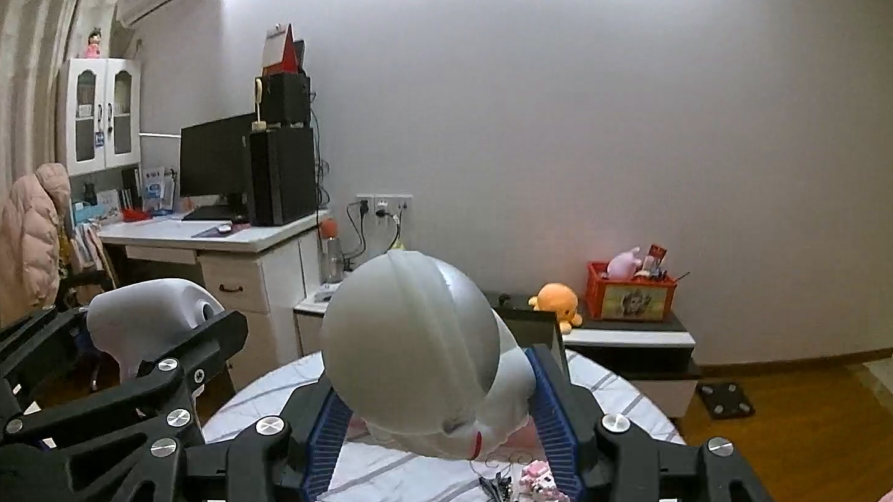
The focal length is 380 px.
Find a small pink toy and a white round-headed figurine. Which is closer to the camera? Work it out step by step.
Small pink toy: at (537, 481), depth ≈ 29.2 cm
White round-headed figurine: at (417, 351), depth ≈ 7.3 cm
Compare the depths: 7.3 < 29.2
Closer: white round-headed figurine
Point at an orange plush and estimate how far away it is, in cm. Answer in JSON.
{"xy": [557, 298], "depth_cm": 123.0}
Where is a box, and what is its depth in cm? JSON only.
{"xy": [636, 301], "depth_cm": 124.9}
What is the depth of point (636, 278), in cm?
126.7
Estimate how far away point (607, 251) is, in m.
1.435
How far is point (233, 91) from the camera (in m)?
1.565
